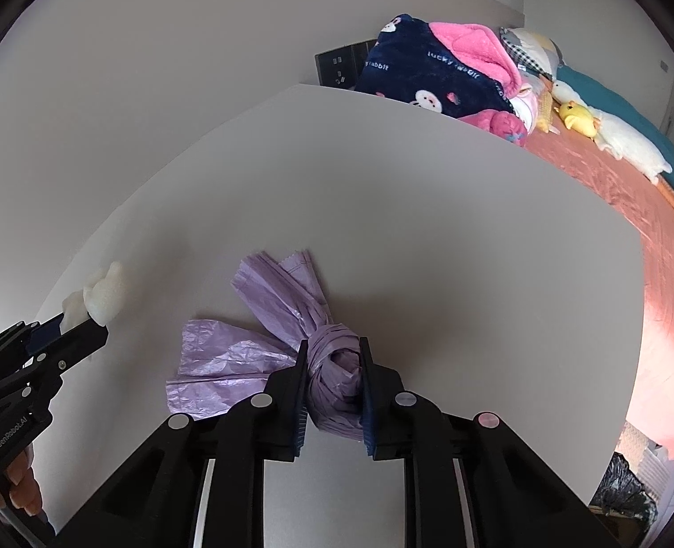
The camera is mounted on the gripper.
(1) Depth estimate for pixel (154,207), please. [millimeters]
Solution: The depth is 227 mm.
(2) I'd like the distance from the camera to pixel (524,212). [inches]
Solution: Approximately 6.6 in.
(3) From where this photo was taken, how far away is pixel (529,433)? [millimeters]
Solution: About 97 mm from the camera.
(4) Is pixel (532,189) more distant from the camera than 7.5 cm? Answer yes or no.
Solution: yes
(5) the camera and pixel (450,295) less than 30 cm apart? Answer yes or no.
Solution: yes
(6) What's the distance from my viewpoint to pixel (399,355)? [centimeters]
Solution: 13.1 cm.
